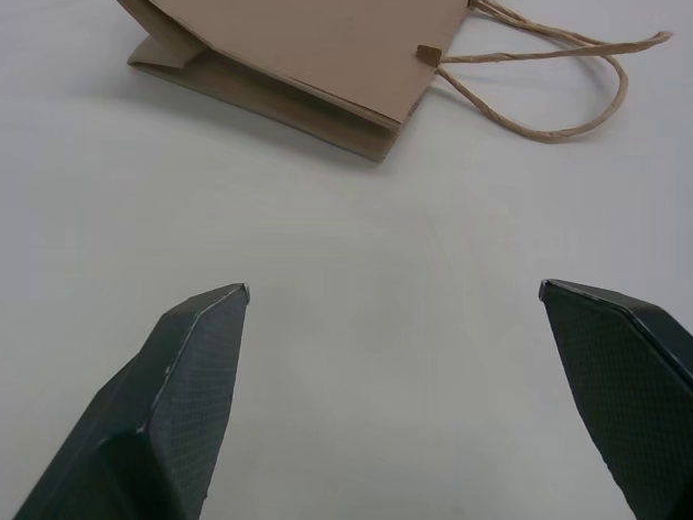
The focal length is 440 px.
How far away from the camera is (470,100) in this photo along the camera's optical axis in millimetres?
204

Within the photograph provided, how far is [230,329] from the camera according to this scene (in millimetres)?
88

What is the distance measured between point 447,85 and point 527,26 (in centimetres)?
7.5

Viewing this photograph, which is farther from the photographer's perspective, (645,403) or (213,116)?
(213,116)

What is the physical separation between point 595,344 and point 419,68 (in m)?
0.158

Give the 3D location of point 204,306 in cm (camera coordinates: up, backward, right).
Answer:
(-0.8, -7.6, -2.5)

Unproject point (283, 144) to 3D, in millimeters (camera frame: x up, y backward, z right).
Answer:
(48, -181, -26)

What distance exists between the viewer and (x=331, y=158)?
0.590 feet

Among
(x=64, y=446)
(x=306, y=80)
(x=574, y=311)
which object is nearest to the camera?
(x=64, y=446)

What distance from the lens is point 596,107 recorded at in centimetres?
20.9

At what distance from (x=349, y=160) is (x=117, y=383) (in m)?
0.137

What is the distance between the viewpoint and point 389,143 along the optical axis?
7.18 inches

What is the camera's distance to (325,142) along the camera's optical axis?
7.24 inches

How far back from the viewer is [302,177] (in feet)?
0.570

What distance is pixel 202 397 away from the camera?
7.0 centimetres

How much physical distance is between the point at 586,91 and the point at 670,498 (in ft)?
0.667

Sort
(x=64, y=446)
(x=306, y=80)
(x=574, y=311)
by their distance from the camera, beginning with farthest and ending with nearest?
1. (x=306, y=80)
2. (x=574, y=311)
3. (x=64, y=446)

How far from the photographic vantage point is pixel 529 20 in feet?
0.790

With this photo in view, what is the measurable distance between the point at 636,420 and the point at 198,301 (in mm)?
77

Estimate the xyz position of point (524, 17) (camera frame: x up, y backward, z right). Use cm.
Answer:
(13.9, -24.5, 10.2)

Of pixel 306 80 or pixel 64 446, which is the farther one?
pixel 306 80

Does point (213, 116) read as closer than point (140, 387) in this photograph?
No

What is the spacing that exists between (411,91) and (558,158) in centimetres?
7.1
